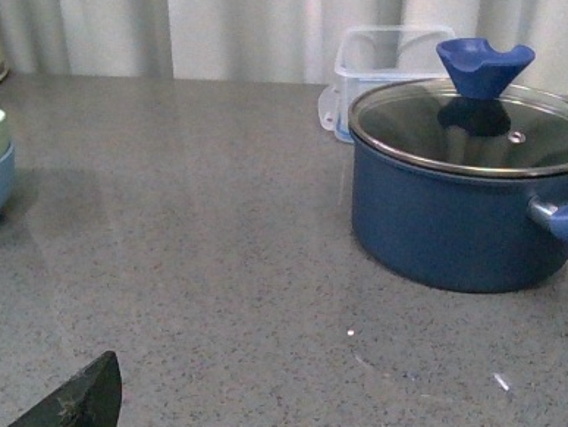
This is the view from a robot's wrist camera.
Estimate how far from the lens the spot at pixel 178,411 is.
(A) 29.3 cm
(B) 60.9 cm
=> (A) 29.3 cm
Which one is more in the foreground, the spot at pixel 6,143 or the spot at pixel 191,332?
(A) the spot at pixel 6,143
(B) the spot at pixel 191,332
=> (B) the spot at pixel 191,332
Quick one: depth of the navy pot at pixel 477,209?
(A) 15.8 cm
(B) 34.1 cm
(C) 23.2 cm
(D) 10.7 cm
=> (B) 34.1 cm
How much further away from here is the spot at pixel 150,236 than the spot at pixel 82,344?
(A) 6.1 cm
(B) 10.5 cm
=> (B) 10.5 cm
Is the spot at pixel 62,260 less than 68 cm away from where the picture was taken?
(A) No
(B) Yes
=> (B) Yes
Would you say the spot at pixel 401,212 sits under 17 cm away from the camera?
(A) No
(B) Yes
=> (A) No
